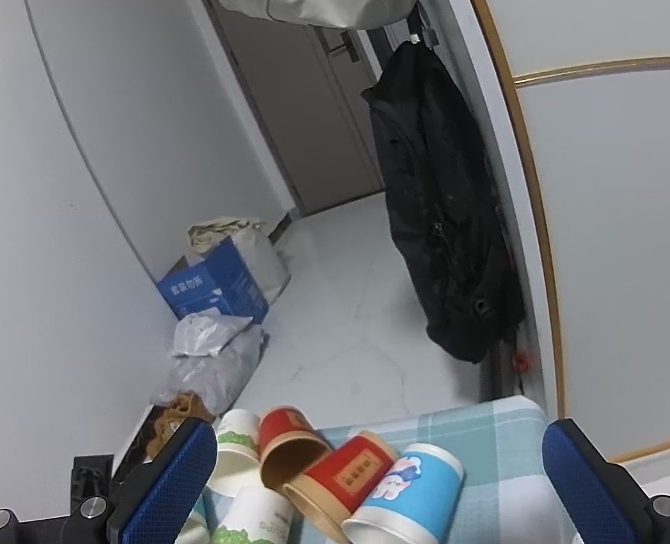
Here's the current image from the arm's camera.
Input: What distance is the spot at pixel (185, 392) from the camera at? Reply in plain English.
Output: The depth of the spot at pixel (185, 392) is 118.2 cm.
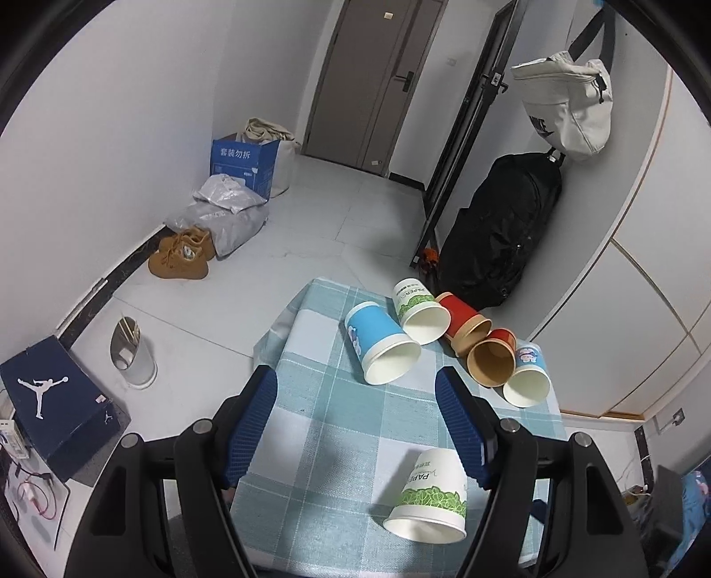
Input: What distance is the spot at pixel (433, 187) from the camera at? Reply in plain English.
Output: The depth of the spot at pixel (433, 187) is 212.5 cm.
